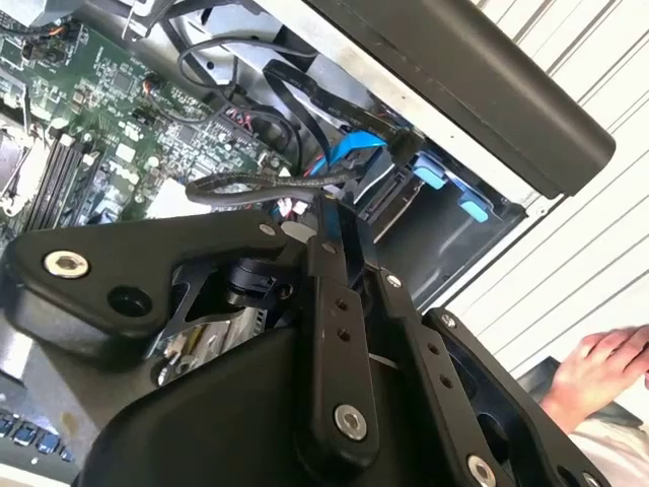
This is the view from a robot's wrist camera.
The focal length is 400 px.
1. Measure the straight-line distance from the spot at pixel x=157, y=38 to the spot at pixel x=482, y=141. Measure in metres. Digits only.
0.259
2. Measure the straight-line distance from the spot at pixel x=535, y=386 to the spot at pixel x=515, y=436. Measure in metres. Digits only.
0.746
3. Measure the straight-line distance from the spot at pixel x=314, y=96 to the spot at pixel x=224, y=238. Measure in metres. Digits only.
0.090
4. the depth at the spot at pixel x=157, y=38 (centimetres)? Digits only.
30.4
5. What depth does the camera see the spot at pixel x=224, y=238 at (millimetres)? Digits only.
98
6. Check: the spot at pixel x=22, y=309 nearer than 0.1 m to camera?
Yes.
